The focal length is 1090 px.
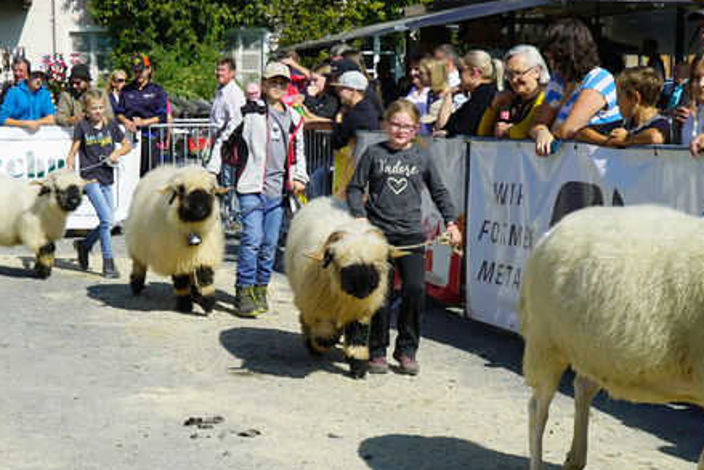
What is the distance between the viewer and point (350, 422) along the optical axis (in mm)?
6794

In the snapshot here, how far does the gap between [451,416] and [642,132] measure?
8.29ft

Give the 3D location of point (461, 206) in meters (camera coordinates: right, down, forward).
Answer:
(0.97, -0.25, 9.90)

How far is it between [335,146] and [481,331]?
2613mm

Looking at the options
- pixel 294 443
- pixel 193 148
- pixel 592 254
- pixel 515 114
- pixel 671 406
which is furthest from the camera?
pixel 193 148

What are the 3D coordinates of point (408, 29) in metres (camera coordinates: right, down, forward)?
(0.89, -3.28, 17.84)

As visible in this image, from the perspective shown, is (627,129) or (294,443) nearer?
(294,443)

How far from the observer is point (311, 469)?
228 inches

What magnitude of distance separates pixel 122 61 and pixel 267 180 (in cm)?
2579

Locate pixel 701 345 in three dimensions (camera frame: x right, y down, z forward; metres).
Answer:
(1.45, 0.46, 4.64)

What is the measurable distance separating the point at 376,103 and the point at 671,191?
14.4 ft

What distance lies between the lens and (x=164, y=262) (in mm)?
10177

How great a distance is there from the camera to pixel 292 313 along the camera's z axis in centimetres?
1044

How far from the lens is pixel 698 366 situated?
15.4 feet

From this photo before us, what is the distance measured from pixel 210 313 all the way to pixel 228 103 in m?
3.29

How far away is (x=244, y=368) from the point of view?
26.9 ft

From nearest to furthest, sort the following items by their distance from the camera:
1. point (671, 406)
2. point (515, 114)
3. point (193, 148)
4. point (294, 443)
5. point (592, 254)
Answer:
point (592, 254) → point (294, 443) → point (671, 406) → point (515, 114) → point (193, 148)

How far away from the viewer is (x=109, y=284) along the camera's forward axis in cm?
1174

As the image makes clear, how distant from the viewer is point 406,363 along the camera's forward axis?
26.7 ft

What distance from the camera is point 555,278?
17.0 feet

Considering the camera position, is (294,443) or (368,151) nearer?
(294,443)

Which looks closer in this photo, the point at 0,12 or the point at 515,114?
the point at 515,114

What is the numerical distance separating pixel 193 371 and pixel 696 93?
13.2ft
